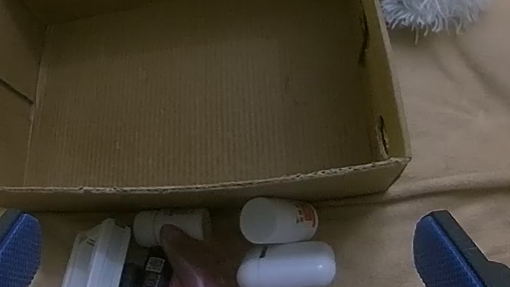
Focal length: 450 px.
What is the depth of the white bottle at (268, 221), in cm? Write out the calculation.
Actual span: about 4.5 cm
Edges: (239, 221), (317, 221)
Apparent span = 317 - 239 = 78 px
Depth = focal length * actual span / apparent span = 450 * 4.5 / 78 = 26.0 cm
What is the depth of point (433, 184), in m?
0.260
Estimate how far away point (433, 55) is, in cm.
33.5
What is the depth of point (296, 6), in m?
0.353
